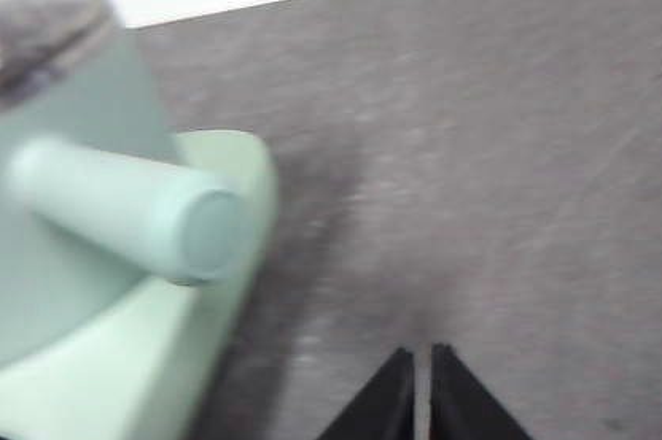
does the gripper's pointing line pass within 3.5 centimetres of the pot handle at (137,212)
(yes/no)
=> No.
